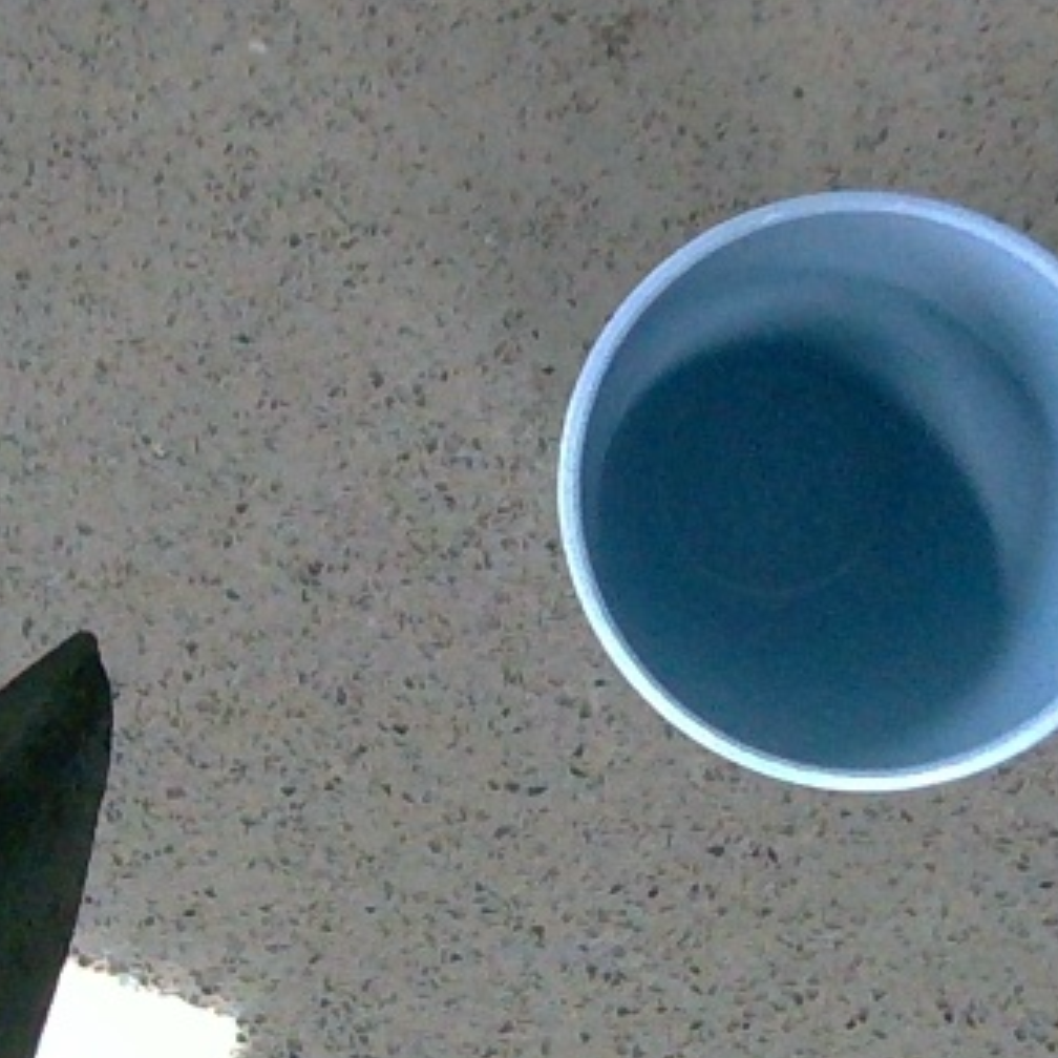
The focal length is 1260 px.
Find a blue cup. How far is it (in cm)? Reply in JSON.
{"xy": [867, 464], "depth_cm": 26.2}
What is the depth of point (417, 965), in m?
0.265
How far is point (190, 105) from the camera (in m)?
0.282
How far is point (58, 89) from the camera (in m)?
0.285
